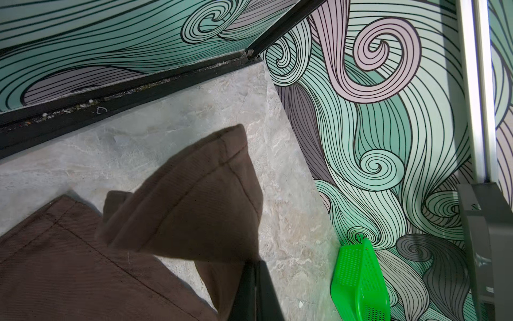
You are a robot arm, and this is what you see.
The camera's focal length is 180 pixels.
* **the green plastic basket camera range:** 21.0 inches.
